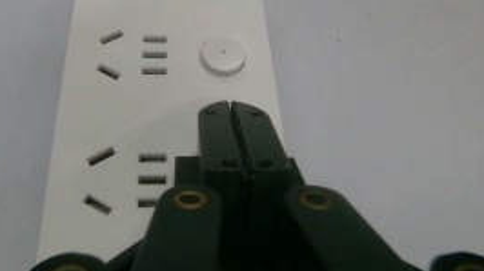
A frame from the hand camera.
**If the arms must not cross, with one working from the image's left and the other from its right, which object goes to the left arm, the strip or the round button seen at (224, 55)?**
the strip

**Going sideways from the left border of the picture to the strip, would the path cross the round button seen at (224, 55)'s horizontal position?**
no

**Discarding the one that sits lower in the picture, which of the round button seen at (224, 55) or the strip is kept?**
the round button

